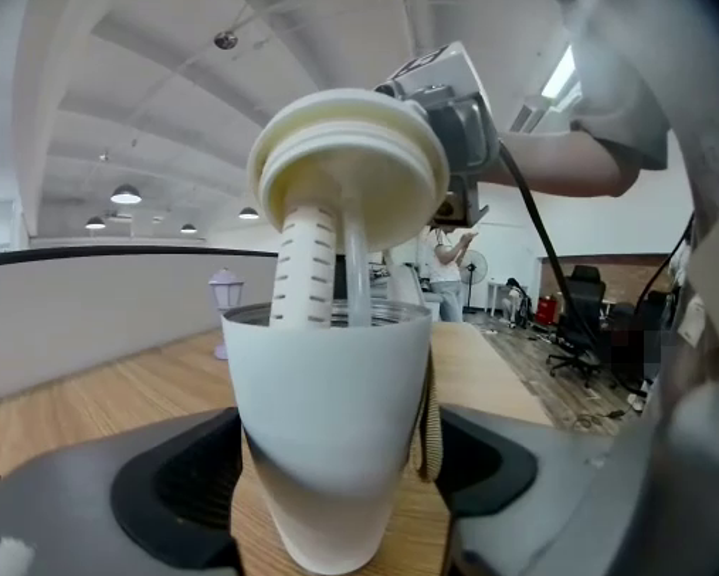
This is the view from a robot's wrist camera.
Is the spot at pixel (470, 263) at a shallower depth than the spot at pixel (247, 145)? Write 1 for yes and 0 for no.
0
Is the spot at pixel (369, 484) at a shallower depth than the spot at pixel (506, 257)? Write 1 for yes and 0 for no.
1
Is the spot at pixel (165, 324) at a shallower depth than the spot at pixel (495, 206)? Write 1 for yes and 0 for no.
1
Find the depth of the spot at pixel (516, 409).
0.25 meters.
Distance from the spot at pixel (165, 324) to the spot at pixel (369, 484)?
0.62 meters.
